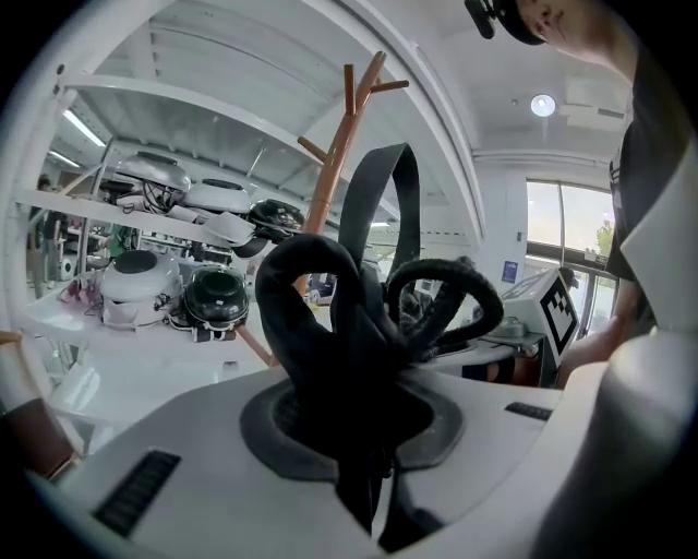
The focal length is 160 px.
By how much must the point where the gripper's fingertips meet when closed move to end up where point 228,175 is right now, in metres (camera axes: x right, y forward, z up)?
(-0.825, 0.738, 0.753)

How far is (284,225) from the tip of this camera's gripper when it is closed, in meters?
0.700

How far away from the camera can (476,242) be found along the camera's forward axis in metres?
3.286

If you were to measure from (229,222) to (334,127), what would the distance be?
1.822 metres

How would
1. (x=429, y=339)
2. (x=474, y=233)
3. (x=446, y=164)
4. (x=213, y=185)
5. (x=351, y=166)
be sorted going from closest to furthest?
1. (x=429, y=339)
2. (x=213, y=185)
3. (x=446, y=164)
4. (x=351, y=166)
5. (x=474, y=233)

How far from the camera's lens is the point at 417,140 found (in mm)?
1255

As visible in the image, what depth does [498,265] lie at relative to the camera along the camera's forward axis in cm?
331.7

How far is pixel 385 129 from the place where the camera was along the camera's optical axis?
1.333m

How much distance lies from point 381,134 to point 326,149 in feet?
2.512

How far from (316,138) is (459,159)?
1.780 metres

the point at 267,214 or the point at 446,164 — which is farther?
the point at 446,164

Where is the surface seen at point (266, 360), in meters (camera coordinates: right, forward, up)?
(-0.162, 0.281, -0.157)

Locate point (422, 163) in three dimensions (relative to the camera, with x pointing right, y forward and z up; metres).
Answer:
(0.829, 1.585, 1.342)

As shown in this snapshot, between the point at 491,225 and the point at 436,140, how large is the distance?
3.669m

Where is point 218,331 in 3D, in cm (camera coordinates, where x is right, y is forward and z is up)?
(-53.9, 55.4, -21.2)

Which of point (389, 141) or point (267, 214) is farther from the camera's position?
point (389, 141)

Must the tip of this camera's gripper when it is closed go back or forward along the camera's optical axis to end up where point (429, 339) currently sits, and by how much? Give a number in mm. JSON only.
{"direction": "back", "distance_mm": 33}

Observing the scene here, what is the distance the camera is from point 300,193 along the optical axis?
117.2cm

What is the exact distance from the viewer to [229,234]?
416 millimetres

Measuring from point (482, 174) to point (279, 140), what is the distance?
5.515m

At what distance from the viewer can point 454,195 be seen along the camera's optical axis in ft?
6.232

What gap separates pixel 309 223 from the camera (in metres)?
0.255

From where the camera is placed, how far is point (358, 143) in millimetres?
1671

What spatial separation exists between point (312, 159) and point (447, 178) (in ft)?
5.840

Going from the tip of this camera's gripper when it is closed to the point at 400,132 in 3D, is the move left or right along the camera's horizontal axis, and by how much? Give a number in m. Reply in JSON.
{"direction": "right", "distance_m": 0.481}

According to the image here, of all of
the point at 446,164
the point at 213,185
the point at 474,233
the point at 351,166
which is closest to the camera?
the point at 213,185

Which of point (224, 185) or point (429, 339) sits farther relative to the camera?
point (224, 185)
